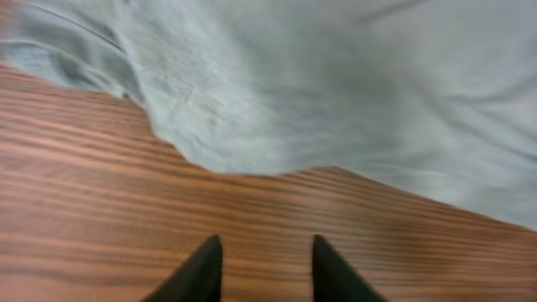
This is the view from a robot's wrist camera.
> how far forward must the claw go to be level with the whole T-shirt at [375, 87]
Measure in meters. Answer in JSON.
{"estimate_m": 0.099}
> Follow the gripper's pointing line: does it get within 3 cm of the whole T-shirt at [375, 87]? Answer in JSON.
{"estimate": false}
